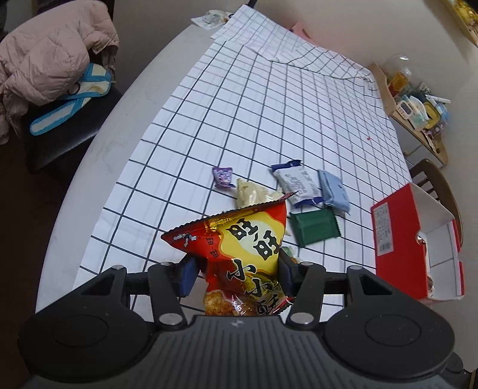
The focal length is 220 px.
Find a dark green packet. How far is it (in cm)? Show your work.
Pixel: (314, 226)
Edges: (310, 211), (319, 241)
Apparent size = sqrt((319 - 310)**2 + (241 - 211)**2) = 31 px
Real size ~ 4.8 cm
Depth = focal length * real size / apparent size = 220 * 4.8 / 31 = 34.1 cm
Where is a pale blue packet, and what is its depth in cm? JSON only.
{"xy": [334, 193], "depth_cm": 35.6}
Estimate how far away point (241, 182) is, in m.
0.296
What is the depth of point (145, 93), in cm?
34.3
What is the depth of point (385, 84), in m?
0.714
